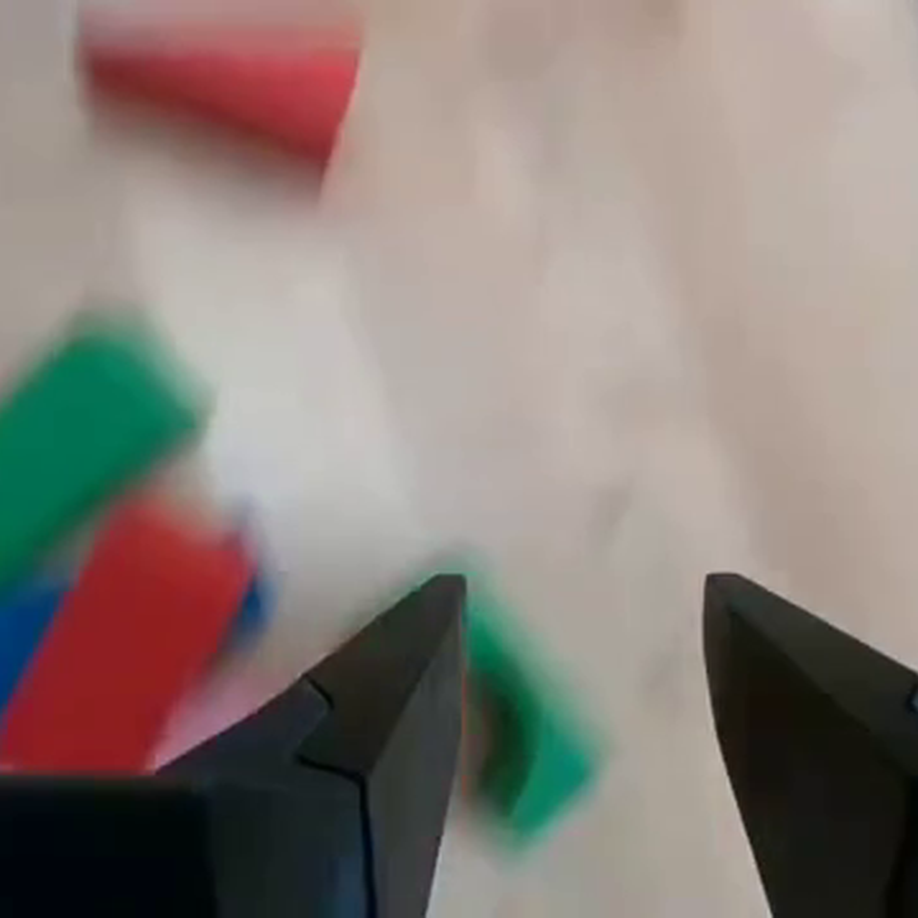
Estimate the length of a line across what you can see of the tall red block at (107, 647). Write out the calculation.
True size: about 2.9 cm
Opposite edges: (56, 620), (186, 690)
Apparent size = sqrt((186 - 56)^2 + (690 - 620)^2) = 148 px
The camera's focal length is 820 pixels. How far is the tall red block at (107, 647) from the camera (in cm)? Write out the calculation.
Distance from the camera = focal length * true size / apparent size = 820 * 2.9 / 148 = 16.1 cm
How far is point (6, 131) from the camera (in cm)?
20.1
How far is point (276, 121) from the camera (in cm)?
19.3
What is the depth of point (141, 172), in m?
0.209
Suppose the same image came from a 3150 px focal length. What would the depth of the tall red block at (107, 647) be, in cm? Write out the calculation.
Distance from the camera = focal length * true size / apparent size = 3150 * 2.9 / 148 = 61.7 cm
